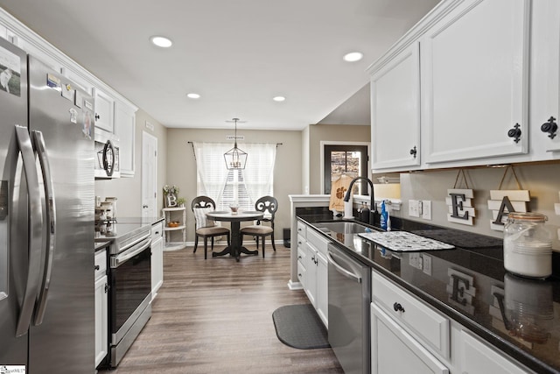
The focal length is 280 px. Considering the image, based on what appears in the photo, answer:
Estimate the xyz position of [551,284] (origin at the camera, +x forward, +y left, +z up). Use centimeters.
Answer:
(102, -99, -35)

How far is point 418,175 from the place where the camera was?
2.01 meters

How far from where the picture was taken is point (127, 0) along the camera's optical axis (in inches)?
69.0

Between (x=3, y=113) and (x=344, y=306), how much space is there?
5.74ft

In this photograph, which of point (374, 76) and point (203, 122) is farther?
point (203, 122)

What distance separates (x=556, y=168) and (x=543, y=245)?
1.07 ft

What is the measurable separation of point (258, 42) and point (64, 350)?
7.59 ft

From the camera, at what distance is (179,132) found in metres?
5.86

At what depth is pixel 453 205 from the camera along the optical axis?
1628 millimetres

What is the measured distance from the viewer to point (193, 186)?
5.89 meters

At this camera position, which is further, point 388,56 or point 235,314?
point 235,314

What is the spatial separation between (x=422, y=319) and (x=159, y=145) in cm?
532

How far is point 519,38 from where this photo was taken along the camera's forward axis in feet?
3.11

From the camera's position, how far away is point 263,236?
479 centimetres

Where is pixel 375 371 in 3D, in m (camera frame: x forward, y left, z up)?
(1.34, -0.46, -0.88)

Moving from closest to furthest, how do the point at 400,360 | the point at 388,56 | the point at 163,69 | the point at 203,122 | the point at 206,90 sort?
the point at 400,360, the point at 388,56, the point at 163,69, the point at 206,90, the point at 203,122

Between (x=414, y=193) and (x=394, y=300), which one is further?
(x=414, y=193)

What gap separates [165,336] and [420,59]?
2.70 m

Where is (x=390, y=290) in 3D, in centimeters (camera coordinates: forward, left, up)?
(118, -47, -44)

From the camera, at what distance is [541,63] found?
0.89 m

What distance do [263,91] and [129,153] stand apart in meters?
1.81

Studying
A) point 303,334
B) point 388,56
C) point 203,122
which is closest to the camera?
point 388,56

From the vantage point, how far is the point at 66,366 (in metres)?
1.19
